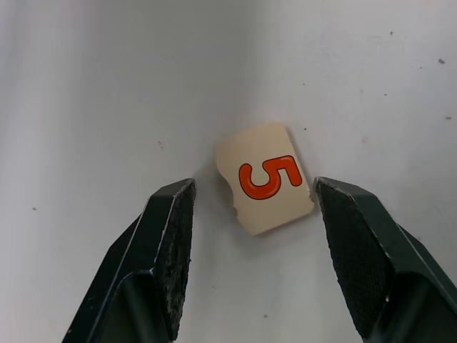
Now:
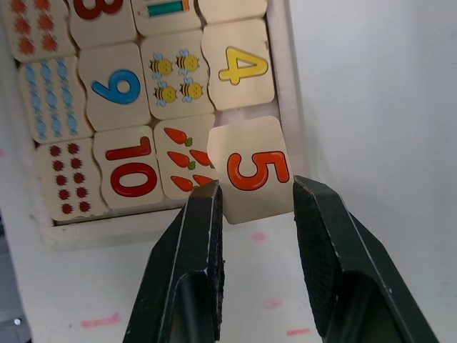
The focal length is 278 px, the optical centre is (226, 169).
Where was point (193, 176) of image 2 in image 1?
out of view
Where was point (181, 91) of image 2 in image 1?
out of view
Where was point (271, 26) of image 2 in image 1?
out of view
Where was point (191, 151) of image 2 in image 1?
out of view
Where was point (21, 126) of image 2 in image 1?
out of view
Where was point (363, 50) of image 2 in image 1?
out of view
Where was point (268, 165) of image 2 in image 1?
moved
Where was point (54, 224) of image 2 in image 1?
out of view
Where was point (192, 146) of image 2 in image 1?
out of view
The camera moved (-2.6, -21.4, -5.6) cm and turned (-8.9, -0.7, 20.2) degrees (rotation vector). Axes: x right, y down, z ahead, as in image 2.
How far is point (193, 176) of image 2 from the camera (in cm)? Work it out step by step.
Match in image 1: out of view, so can't triangulate
Estimated depth ≈ 12.6 cm
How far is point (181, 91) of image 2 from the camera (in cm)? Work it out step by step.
Match in image 1: out of view, so can't triangulate
Estimated depth ≈ 12.1 cm
